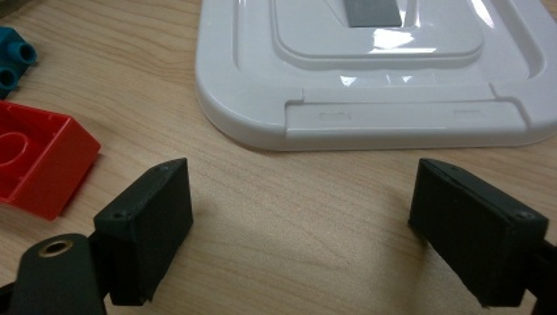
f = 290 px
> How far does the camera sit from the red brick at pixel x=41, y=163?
It's roughly 8.7 centimeters from the lens.
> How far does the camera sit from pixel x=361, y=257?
It's roughly 9.4 centimeters from the lens.
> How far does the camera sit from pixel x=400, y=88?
It's roughly 11.7 centimeters from the lens.
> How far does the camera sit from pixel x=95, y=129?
It's roughly 12.0 centimeters from the lens.
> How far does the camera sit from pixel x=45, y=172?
It's roughly 8.8 centimeters from the lens.
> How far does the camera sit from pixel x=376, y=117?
It's roughly 11.0 centimeters from the lens.
